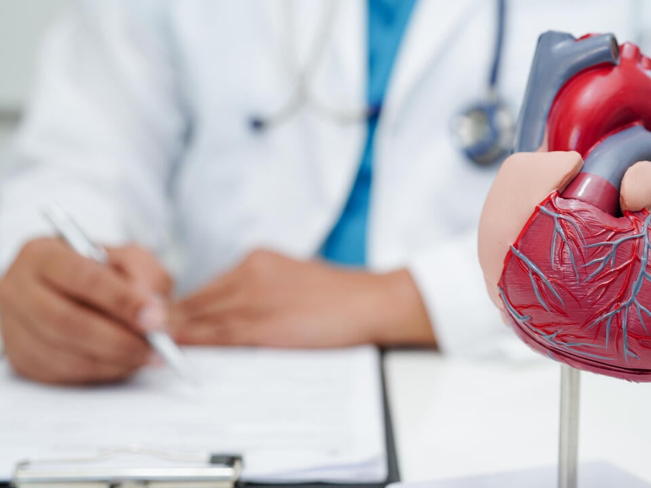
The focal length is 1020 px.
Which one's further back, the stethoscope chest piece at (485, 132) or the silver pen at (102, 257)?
the stethoscope chest piece
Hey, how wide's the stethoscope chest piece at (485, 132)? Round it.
4 cm
